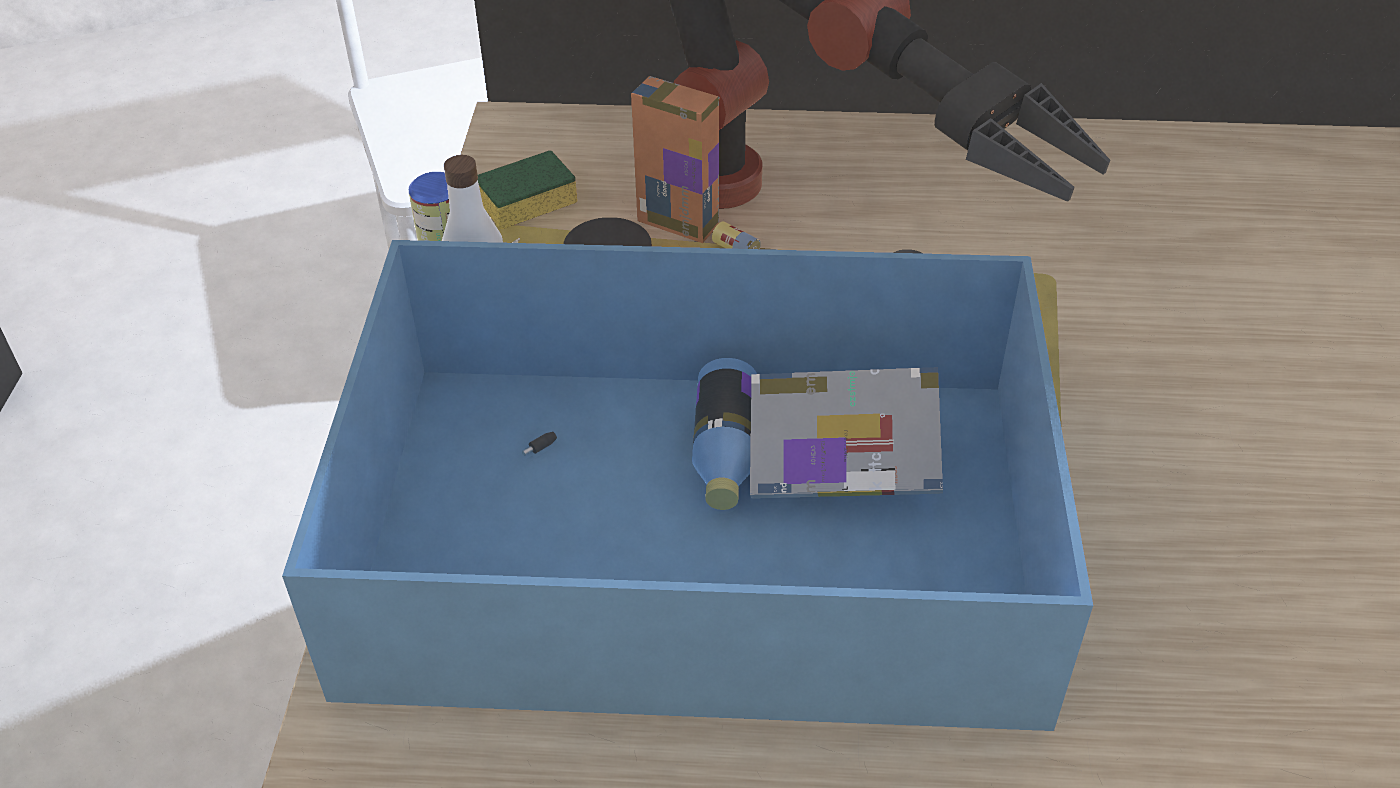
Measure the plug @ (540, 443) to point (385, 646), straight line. approx 0.31 meters
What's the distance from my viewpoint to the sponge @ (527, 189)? It's 1.61 meters away.
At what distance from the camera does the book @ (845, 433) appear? Its depth is about 1.29 meters.
